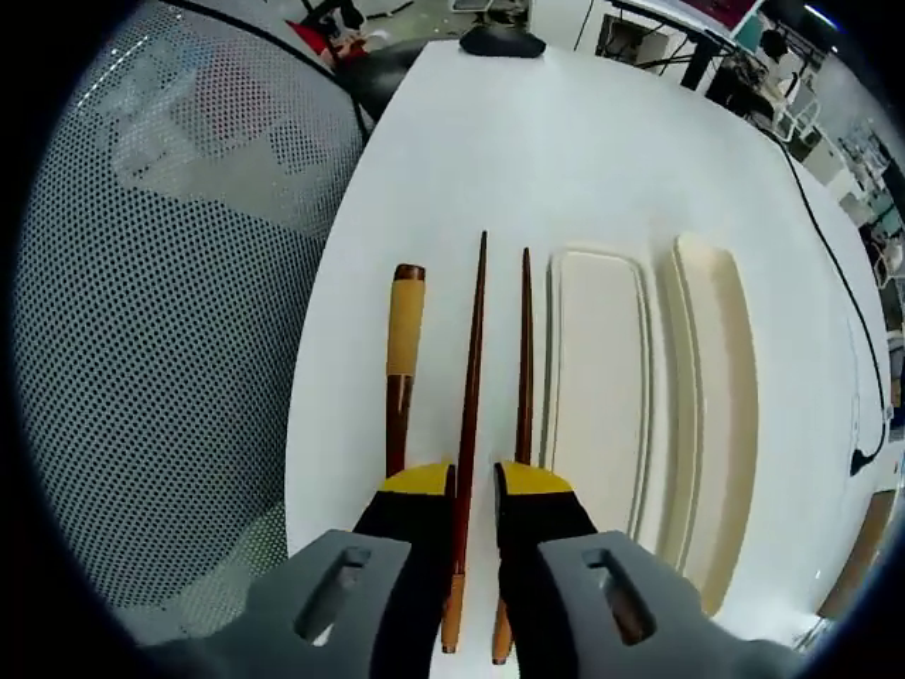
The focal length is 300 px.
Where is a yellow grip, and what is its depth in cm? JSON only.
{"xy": [406, 297], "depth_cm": 14.1}
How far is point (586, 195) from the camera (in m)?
0.166
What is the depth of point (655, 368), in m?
0.134
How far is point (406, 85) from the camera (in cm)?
21.5
